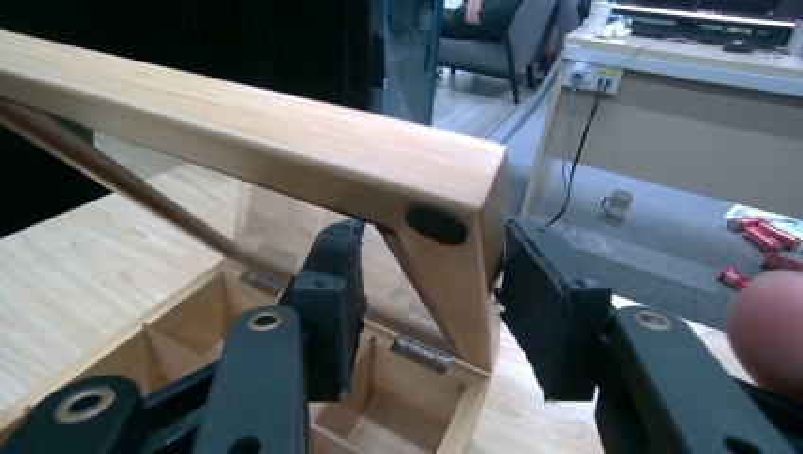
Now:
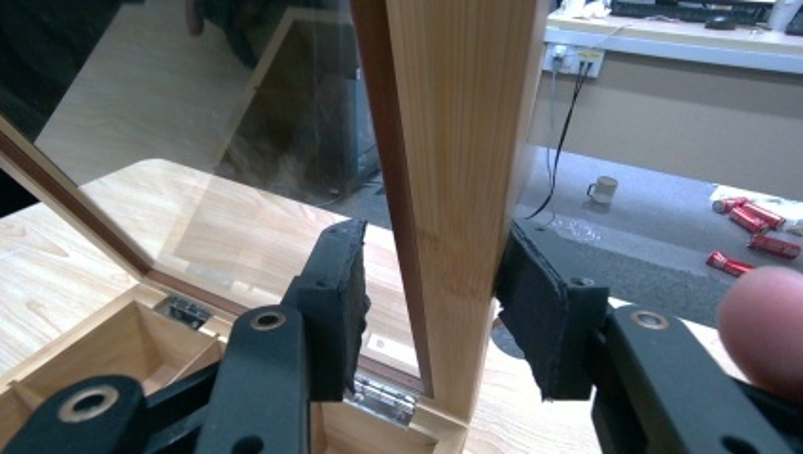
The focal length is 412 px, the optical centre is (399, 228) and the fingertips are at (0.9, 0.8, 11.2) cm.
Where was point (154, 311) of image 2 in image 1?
[239, 280]
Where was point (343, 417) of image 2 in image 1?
[391, 367]
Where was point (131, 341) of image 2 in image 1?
[216, 305]
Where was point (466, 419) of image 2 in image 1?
[489, 370]
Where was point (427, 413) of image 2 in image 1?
[458, 364]
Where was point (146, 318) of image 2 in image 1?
[230, 287]
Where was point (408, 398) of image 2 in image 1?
[442, 354]
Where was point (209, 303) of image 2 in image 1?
[280, 278]
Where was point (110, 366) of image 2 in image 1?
[203, 322]
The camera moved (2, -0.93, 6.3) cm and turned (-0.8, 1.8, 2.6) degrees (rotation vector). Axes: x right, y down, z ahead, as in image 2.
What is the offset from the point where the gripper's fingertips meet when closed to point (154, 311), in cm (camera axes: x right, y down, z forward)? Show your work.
In image 1: (239, 280)
Lens distortion: small
Without the rotation = (239, 280) rotated by (0.8, -1.8, -2.6) degrees = (227, 282)
Parallax in x = 227 − 154 = 73 px
Pixels from centre = 227 − 399 = -172 px
Depth = (focal length × move right − pixels from centre × move ahead) / parallax = (412 × 2 − (-172) × 6.3) / 73 = (824 − (-1083.6)) / 73 = 1907.6 / 73 = 26.1 cm
Right of the camera ≈ -15.7 cm
Down from the camera ≈ 5.3 cm
From the fingertips = (right, down, depth) − fingertips = (-15.7, 5.3, 26.1) − (0.9, 0.8, 11.2) = (-16.6, 4.5, 14.9) cm
Would the fingertips close on that exact spot? no
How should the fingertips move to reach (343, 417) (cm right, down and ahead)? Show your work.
In image 1: (391, 367)
Lens distortion: small
Without the rotation = (391, 367) rotated by (0.8, -1.8, -2.6) degrees = (384, 361)
Parallax in y = 361 − 417 = -56 px
Pixels from centre = 361 − 228 = 133 px
Depth = (focal length × move down − pixels from centre × move ahead) / parallax = (412 × (-0.93) − 133 × 6.3) / (-56) = (-383.16 − 837.9) / (-56) = -1221.06 / (-56) = 21.8 cm
Right of the camera = (x − centre x) × depth / focal length = (343 − 399) × 21.8 / 412 = -3.0 cm
Down from the camera = (y − centre y) × depth / focal length = (417 − 228) × 21.8 / 412 = 10.0 cm
From the fingertips = (right, down, depth) − fingertips = (-3.0, 10.0, 21.8) − (0.9, 0.8, 11.2) = (-3.9, 9.2, 10.6) cm
Would the fingertips close on that exact spot? no
